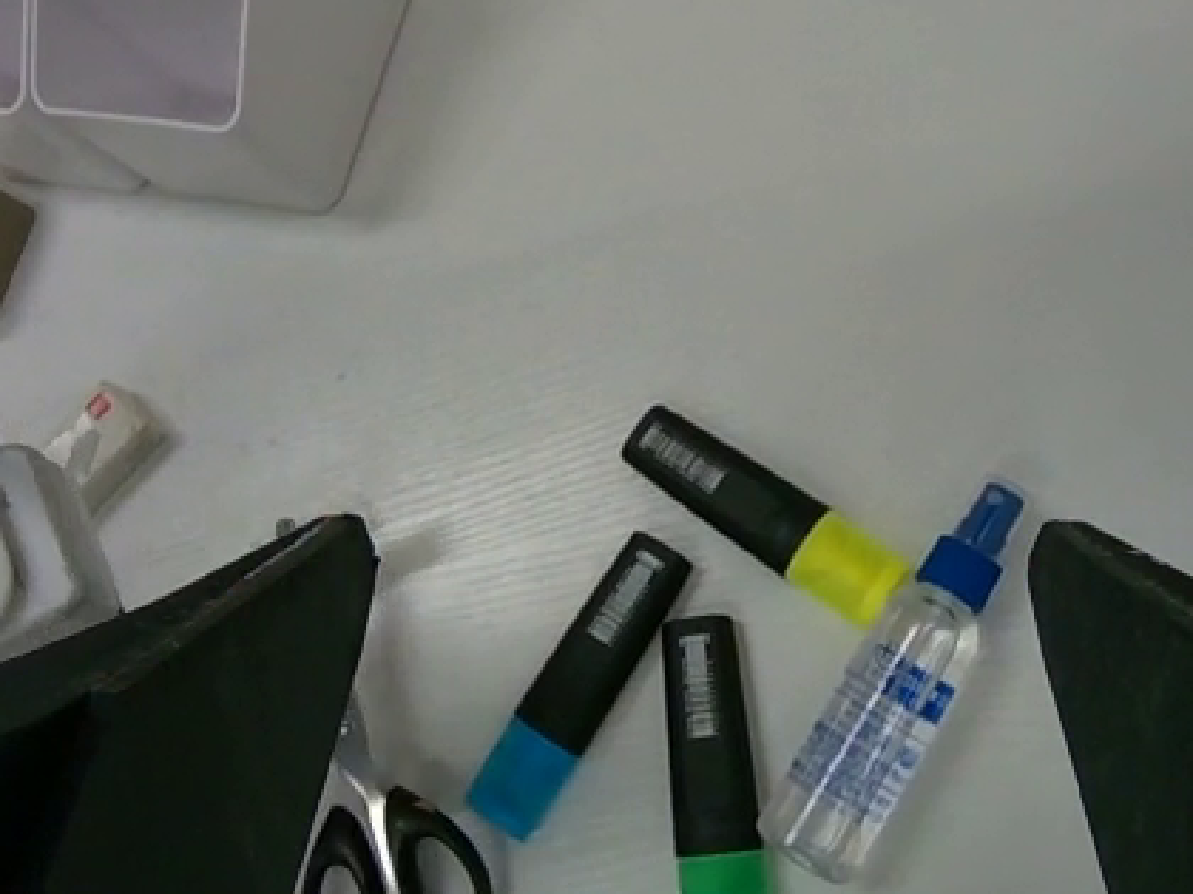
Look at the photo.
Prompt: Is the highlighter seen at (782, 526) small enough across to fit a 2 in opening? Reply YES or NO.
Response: YES.

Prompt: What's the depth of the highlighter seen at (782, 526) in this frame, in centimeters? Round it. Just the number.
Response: 35

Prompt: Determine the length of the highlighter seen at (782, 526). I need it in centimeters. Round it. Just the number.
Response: 10

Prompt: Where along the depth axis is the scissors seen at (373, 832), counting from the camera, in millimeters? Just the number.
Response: 362

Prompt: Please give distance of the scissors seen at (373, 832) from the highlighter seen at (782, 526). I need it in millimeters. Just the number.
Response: 166

